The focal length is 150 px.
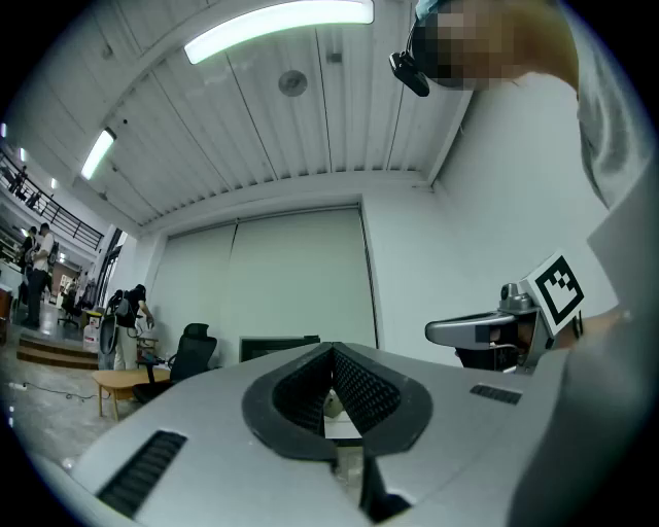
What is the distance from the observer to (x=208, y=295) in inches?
66.47

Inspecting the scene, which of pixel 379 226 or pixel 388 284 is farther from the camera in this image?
pixel 379 226

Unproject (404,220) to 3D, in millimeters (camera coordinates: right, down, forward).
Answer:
(842, -492, 1623)

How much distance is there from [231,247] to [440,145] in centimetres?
291.6

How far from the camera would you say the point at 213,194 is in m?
1.933

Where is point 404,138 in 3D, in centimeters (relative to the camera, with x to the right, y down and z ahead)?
(85.2, -144.2, 138.8)

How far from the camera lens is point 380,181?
5.831 ft

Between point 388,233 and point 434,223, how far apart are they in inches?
23.95

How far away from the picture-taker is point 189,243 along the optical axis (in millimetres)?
2061

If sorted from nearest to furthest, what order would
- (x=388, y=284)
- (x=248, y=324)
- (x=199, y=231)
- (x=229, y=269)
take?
(x=388, y=284) < (x=248, y=324) < (x=229, y=269) < (x=199, y=231)

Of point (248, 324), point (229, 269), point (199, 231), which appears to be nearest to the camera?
point (248, 324)

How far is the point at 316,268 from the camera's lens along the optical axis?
170.6 centimetres

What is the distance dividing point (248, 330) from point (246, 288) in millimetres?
484

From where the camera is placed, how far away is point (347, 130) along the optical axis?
132.7 cm

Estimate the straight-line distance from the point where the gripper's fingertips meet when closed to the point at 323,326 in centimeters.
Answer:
147.5

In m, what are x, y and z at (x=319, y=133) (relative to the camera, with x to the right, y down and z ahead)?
(-0.105, -1.402, 1.368)

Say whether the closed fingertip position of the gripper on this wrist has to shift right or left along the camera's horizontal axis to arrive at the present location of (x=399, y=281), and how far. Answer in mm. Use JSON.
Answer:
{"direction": "right", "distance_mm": 633}

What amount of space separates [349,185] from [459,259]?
1.537 m

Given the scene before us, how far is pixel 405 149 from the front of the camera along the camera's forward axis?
1525 millimetres

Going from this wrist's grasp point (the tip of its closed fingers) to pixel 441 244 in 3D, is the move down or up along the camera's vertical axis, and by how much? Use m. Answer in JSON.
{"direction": "up", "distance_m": 0.270}

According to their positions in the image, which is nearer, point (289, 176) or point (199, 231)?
point (289, 176)

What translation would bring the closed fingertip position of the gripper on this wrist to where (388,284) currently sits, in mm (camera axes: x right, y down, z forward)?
(529, 133, 1245)

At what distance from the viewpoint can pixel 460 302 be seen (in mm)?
1227

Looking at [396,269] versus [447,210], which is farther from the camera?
[447,210]

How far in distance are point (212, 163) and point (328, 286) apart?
6.924ft

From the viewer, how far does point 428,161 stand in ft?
5.144

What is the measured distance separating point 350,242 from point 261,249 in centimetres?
111.6
